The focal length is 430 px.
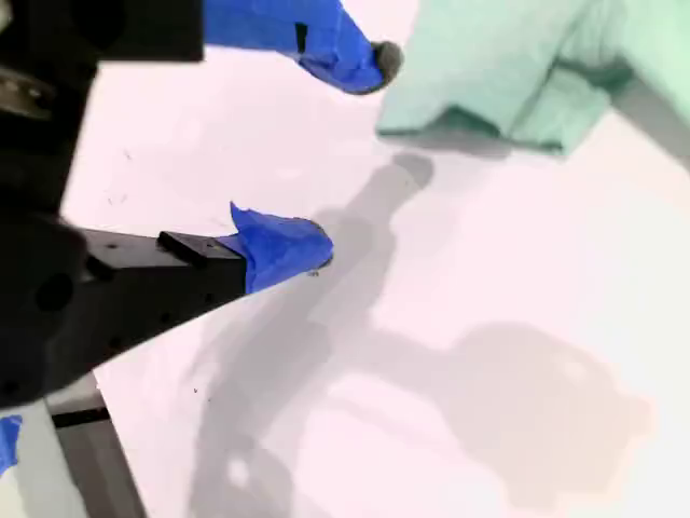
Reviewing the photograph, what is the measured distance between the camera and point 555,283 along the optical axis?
140 mm

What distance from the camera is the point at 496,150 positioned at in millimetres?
156

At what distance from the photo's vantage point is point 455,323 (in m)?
0.16

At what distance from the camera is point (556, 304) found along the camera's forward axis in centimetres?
13.9

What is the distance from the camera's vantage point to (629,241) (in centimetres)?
13.0

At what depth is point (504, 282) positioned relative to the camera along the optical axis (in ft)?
0.49
